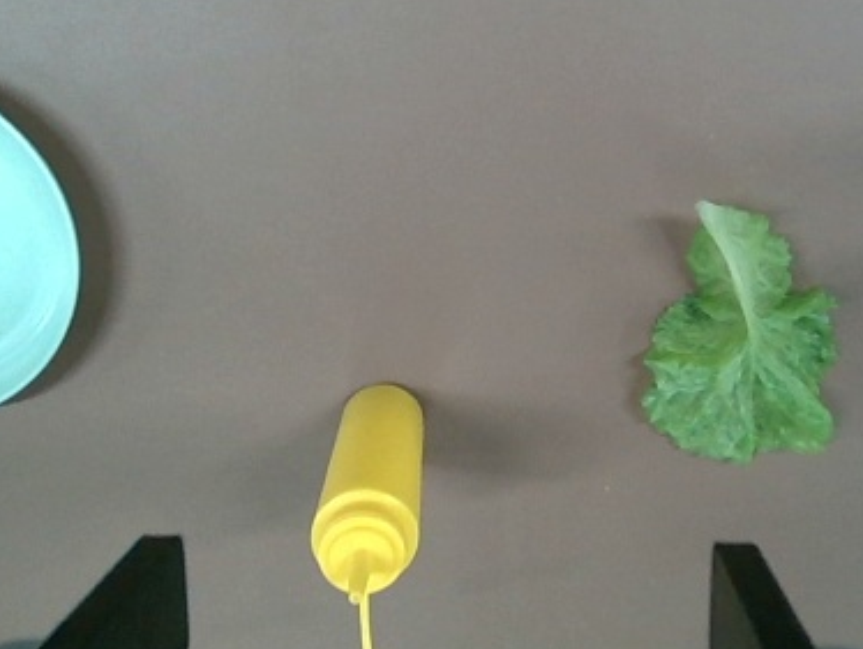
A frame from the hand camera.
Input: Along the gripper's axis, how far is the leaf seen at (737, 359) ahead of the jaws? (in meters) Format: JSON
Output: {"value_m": 0.332}
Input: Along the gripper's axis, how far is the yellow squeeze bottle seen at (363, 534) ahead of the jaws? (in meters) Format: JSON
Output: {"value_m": 0.209}
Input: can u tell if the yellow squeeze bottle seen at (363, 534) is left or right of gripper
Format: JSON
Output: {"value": "left"}
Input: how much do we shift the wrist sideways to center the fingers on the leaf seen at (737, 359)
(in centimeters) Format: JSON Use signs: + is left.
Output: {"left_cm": -13.8}
